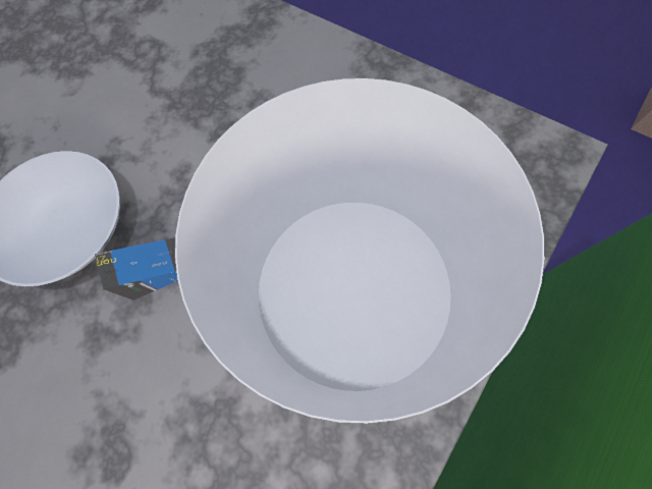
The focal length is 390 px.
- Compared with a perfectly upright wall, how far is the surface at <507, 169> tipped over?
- 2°
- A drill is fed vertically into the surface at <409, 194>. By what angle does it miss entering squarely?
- 86°
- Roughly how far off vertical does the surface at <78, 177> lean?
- 50°
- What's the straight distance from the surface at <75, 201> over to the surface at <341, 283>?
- 384 millimeters
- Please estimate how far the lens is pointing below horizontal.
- 70°
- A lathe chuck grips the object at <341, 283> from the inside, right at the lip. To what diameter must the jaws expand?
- 255 millimeters
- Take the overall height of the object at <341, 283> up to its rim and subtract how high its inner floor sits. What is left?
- 205 millimeters
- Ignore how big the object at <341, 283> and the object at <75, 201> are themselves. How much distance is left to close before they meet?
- 177 millimeters
